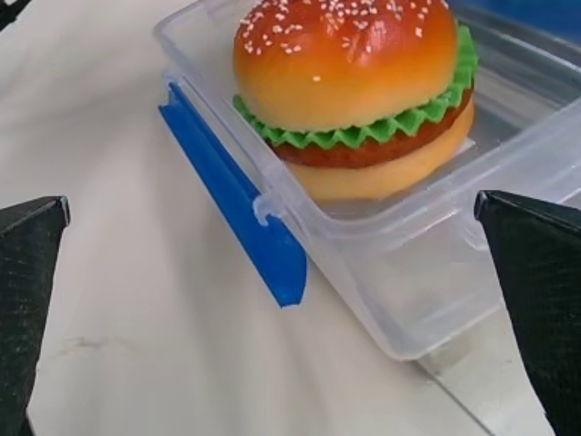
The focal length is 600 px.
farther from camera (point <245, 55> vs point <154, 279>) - Point <154, 279>
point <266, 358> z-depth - 266 millimeters
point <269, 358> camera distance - 266 millimeters
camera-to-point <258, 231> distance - 224 millimeters
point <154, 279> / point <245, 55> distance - 130 millimeters
